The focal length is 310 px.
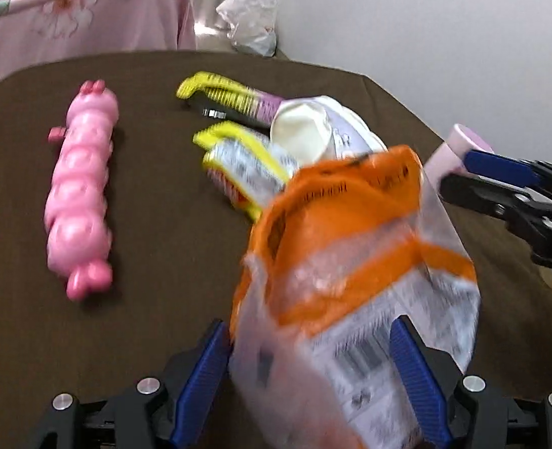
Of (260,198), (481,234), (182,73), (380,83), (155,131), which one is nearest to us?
(260,198)

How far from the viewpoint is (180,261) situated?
0.485 ft

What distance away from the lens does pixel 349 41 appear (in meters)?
1.12

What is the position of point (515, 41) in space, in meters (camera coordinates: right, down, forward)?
(0.578, -0.485, 0.506)

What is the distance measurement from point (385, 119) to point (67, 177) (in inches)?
14.10

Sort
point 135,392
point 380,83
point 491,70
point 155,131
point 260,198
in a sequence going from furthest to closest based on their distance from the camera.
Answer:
point 380,83 → point 491,70 → point 155,131 → point 260,198 → point 135,392

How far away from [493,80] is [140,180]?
2.796ft

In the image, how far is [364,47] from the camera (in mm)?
1050

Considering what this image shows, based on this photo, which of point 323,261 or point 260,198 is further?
point 260,198

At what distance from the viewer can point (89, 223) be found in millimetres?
120

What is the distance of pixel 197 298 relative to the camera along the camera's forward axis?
137mm

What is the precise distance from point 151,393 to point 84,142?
14.5 centimetres

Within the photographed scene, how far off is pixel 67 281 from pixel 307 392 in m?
0.12

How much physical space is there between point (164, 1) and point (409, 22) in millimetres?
841

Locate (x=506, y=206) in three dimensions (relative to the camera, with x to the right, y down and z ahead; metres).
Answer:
(0.113, -0.011, 0.124)

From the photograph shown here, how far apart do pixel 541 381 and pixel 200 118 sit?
1.148 ft

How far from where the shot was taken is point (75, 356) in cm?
10.0

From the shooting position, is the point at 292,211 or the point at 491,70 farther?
the point at 491,70

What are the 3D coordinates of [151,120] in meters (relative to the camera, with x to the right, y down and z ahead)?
(-0.098, -0.081, 0.220)

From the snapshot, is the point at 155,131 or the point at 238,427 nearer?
the point at 238,427

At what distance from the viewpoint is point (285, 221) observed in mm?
119

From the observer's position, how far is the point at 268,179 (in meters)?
0.17

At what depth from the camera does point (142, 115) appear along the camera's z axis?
0.723ft
